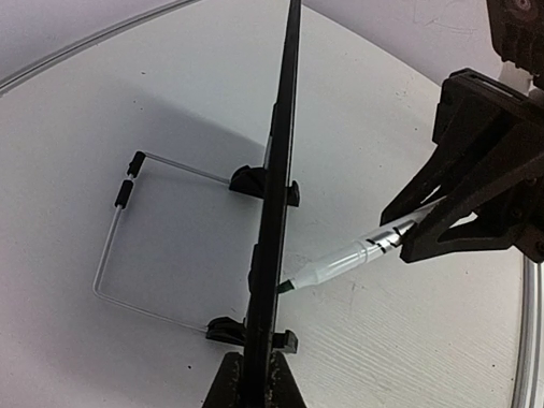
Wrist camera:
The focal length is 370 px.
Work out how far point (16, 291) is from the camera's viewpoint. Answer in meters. 0.245
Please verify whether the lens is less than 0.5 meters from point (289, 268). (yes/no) Yes.
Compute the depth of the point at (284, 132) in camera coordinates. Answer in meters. 0.114
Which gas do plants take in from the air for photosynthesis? Carbon dioxide
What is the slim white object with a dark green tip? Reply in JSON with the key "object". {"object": "marker"}
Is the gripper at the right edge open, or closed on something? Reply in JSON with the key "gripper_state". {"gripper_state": "closed on something"}
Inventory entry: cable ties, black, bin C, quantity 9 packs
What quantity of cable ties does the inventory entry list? 9 packs
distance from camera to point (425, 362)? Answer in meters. 0.326
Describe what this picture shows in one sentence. A black robot gripper holds a marker over a white surface, next to a wire frame with black clips and a long black bar that crosses the view.
